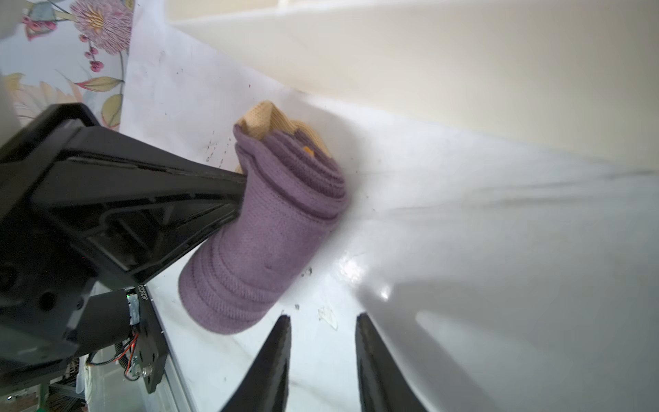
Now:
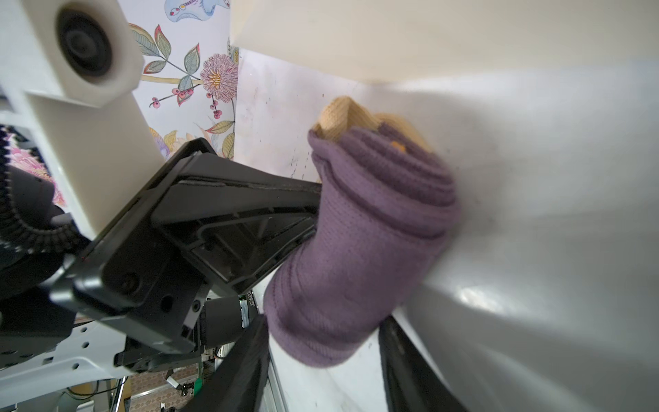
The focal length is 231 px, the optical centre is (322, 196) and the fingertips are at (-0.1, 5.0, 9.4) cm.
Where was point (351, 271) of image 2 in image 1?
[272, 246]
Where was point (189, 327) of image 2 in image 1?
[71, 327]
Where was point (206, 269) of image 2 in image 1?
[102, 258]
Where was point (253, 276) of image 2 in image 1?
[159, 263]
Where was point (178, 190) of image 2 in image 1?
[69, 168]
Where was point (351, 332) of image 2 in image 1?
[268, 294]
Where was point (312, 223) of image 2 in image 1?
[231, 209]
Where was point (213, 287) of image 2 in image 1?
[106, 279]
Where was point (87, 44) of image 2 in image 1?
out of view
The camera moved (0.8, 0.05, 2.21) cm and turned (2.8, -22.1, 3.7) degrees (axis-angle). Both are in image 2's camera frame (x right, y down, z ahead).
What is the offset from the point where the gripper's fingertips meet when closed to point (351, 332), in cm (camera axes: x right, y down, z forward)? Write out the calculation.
Same point in image 1: (268, 294)
Lens distortion: small
Without the rotation = (268, 294) rotated by (-2.8, 22.1, -3.7) degrees = (365, 307)
Parallax in y = 307 - 332 = -25 px
Pixels from centre = 307 - 196 = 111 px
Depth = (focal length * move down - pixels from centre * move ahead) / parallax = (231 * 0.05 - 111 * 2.21) / (-25) = (11.55 - 245.31) / (-25) = -233.76 / (-25) = 9.4 cm
Right of the camera ≈ 1.2 cm
Down from the camera ≈ 5.1 cm
From the fingertips = (right, down, depth) - fingertips = (1.2, 5.1, 9.4) - (-0.1, 5.0, 9.4) = (1.3, 0.1, 0.0) cm
Would the fingertips close on that exact spot? yes
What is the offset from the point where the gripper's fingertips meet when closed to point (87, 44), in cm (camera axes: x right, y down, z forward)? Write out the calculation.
Same point in image 1: out of view, so can't triangulate
Estimated depth ≈ 7.8 cm
Right of the camera ≈ -7.9 cm
Down from the camera ≈ -4.8 cm
From the fingertips = (right, down, depth) - fingertips = (-7.9, -4.8, 7.8) - (-0.1, 5.0, 9.4) = (-7.8, -9.8, -1.6) cm
Would the fingertips close on that exact spot? no
